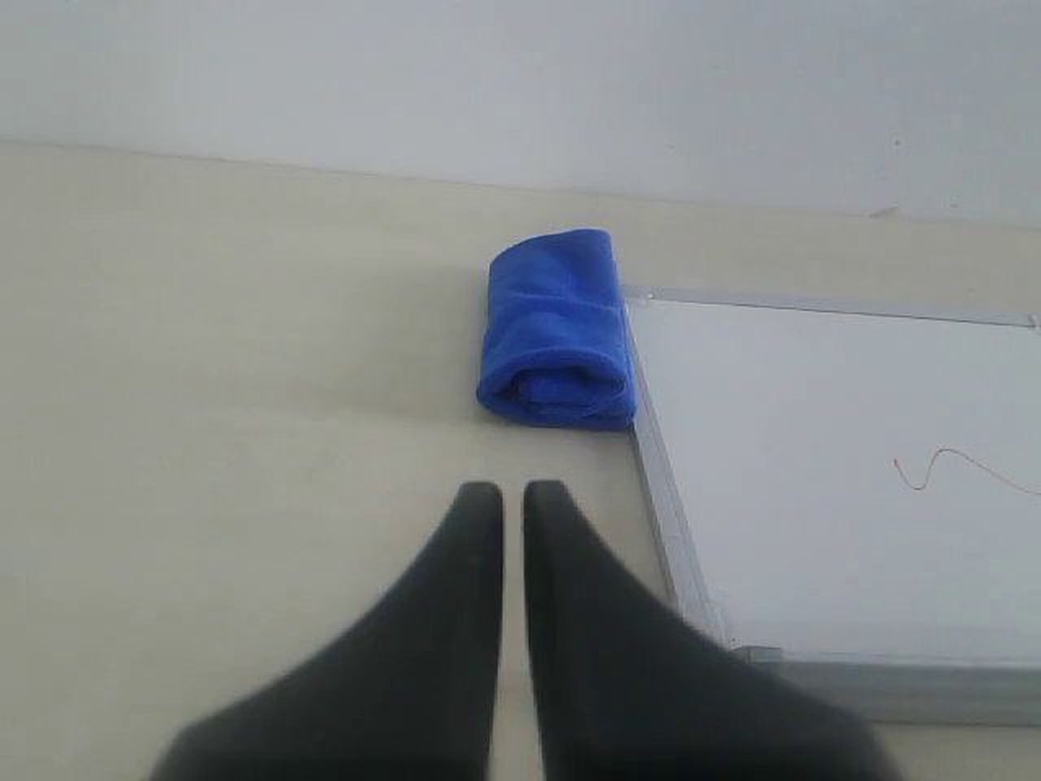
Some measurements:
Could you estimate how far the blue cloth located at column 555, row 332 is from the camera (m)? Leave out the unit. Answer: 0.415
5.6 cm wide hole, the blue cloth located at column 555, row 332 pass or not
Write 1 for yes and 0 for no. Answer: 0
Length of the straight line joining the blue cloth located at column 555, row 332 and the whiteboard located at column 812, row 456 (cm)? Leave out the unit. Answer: 15.3
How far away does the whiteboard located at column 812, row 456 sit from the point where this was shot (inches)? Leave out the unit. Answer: 16.9
